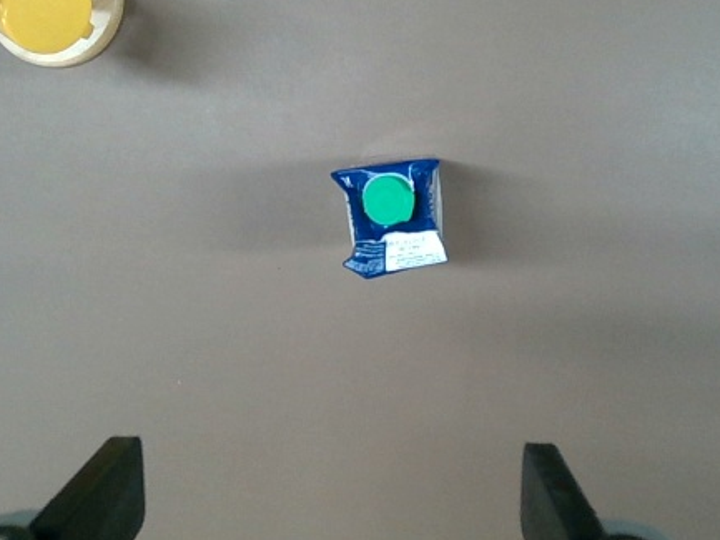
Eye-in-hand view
Question: Please compute the straight-line distance between the spot at pixel (x=431, y=495) and the spot at pixel (x=316, y=37). Give it in inches. Answer in JSON.
Answer: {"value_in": 18.1}

Question: the spot at pixel (x=39, y=459) vs the spot at pixel (x=316, y=37), which is further away
Answer in JSON.
Answer: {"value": "spot at pixel (x=39, y=459)"}

Question: Need to know if the spot at pixel (x=221, y=399) is further from the camera than the spot at pixel (x=627, y=34). Answer in JSON.
Answer: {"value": true}

Question: Is the spot at pixel (x=619, y=402) nearer than 20 inches to the camera or not? Answer in JSON.
Answer: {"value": false}

Question: I'd like the distance from the camera to the spot at pixel (x=350, y=331). Give it in inches. Answer in JSON.
Answer: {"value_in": 24.9}

Question: In the actual world, the spot at pixel (x=627, y=34) is how far from the spot at pixel (x=350, y=331), in inches? Answer in JSON.
Answer: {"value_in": 14.8}

